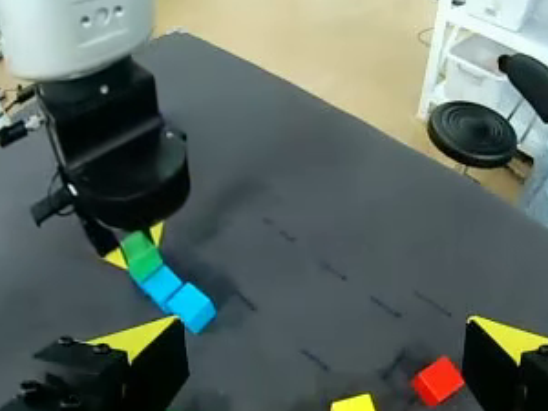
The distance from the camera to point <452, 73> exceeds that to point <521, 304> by 112.0 centimeters.
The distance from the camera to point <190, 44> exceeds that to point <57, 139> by 54.1 centimeters.
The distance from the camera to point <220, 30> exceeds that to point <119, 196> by 226.4 centimeters.
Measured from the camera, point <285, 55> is 216.8 centimeters away.
